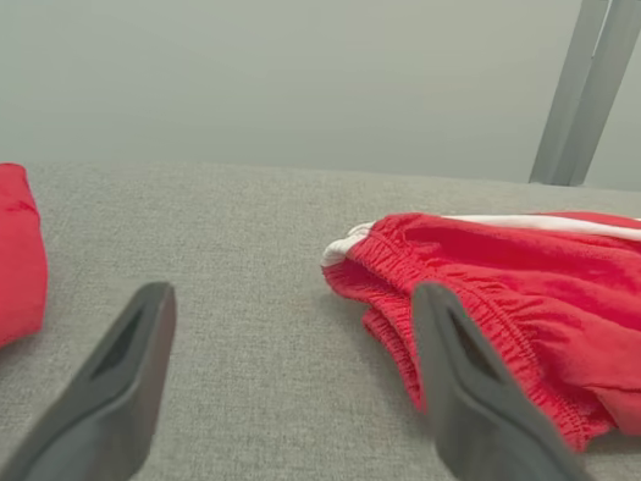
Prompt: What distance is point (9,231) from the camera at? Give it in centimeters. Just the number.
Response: 26.3

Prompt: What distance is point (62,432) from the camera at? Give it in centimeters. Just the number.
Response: 7.1

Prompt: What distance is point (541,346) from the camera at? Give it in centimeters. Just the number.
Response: 22.8

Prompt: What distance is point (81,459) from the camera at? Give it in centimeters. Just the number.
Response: 6.9

